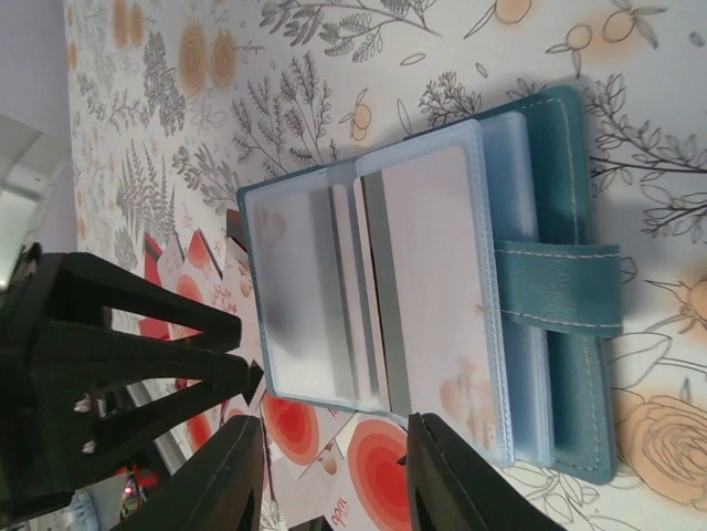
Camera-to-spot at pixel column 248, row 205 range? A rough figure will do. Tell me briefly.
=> 0.22 meters.
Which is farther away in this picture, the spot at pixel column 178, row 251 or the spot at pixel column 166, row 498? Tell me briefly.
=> I think the spot at pixel column 178, row 251.
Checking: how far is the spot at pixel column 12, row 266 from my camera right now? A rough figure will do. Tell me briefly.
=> Its depth is about 0.14 meters.
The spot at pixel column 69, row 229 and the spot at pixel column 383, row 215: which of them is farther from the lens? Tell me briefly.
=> The spot at pixel column 69, row 229, by depth.
